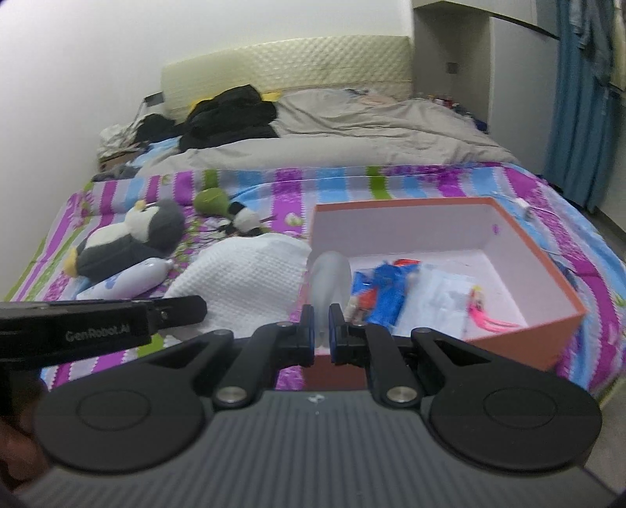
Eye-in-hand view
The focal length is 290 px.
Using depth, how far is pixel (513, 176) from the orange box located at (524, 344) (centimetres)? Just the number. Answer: 66.4
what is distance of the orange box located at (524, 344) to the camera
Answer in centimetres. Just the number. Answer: 23.7
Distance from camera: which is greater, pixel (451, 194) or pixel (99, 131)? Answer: pixel (99, 131)
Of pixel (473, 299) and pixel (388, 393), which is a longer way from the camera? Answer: pixel (473, 299)
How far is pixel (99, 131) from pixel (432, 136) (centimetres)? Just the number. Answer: 211.2
